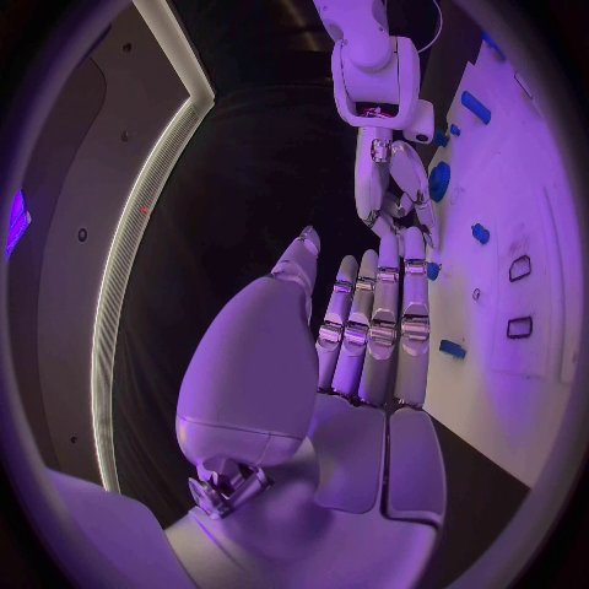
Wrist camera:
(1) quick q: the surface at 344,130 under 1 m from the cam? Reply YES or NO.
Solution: YES
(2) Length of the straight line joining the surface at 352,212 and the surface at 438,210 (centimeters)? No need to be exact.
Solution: About 36 cm, straight-line.
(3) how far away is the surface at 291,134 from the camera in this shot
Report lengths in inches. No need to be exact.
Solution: 26 in from the camera.
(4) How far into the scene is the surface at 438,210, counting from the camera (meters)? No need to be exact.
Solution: Roughly 0.21 m from the viewpoint.
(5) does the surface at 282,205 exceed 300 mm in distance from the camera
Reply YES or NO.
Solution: YES
